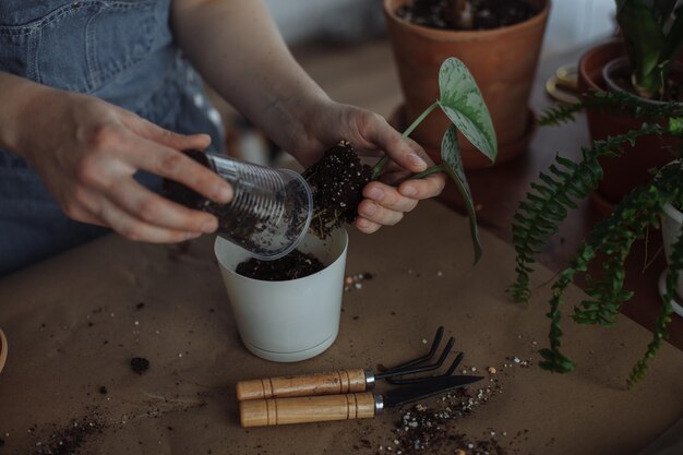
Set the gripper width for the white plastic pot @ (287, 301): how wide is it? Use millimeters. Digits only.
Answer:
99
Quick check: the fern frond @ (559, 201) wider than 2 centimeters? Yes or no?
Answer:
yes
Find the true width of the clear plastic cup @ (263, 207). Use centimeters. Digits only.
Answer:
7.5
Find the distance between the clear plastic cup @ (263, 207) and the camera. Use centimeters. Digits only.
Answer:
81.9
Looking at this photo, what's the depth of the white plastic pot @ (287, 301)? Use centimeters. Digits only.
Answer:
84.5
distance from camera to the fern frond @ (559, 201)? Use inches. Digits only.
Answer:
34.1
